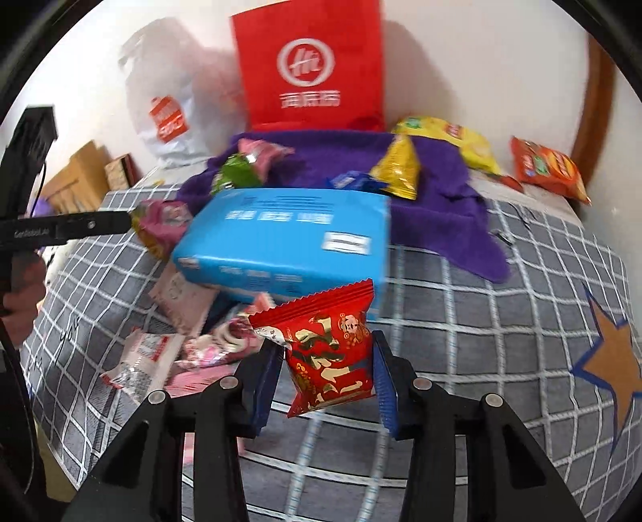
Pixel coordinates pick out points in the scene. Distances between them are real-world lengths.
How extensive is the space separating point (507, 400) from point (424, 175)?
0.890 feet

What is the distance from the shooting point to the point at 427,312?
0.578ft

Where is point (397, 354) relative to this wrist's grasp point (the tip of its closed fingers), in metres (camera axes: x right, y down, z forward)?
(0.048, 0.019, 0.029)

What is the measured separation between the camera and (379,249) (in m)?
0.145

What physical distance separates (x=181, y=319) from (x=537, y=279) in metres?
0.326

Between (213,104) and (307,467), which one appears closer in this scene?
(307,467)

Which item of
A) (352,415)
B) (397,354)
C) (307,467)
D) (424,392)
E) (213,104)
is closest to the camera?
(424,392)

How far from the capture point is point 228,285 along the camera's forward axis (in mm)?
171

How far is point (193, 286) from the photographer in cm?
17.9

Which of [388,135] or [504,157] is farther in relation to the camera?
[504,157]

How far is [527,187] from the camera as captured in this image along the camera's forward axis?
11.83 inches

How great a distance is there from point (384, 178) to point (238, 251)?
7.27 inches

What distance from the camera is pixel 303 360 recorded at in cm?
9.9

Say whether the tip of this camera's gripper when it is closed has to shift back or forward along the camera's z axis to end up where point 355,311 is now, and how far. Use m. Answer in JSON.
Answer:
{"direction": "back", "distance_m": 0.025}

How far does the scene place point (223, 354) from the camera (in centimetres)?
15.3

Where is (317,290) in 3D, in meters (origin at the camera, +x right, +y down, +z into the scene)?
(-0.005, 0.011, 0.152)

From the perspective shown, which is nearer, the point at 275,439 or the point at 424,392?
the point at 424,392

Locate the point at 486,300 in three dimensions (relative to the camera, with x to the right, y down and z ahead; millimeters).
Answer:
(135, 22, 176)

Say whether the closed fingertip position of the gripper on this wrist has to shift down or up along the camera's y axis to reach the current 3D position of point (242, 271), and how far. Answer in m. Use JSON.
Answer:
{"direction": "up", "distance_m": 0.038}

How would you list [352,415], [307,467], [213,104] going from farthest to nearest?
1. [213,104]
2. [352,415]
3. [307,467]

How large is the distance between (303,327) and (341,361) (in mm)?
22

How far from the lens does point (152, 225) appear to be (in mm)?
185

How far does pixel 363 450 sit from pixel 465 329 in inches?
4.45

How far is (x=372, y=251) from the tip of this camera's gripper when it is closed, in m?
0.058

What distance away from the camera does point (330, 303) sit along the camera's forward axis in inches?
4.11

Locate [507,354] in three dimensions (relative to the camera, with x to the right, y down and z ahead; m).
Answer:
(0.137, 0.061, 0.143)

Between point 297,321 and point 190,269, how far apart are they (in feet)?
0.367
